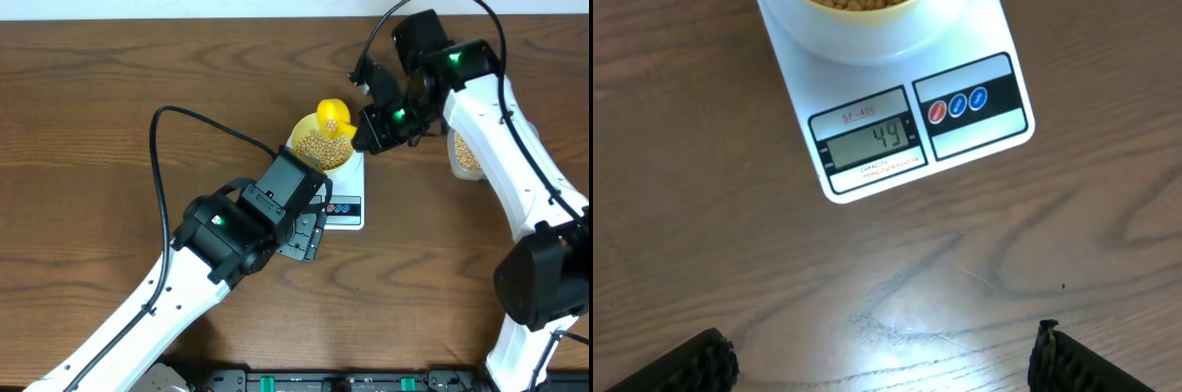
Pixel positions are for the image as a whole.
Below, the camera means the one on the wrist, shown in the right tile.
Prompt: Gripper-to-scale near (981, 125) alignment offset, please.
Response: 7 centimetres right / 1 centimetre up

Prompt: Determine the axial distance between the fingertips and the scale near (981, 125).
Response: roughly 20 centimetres

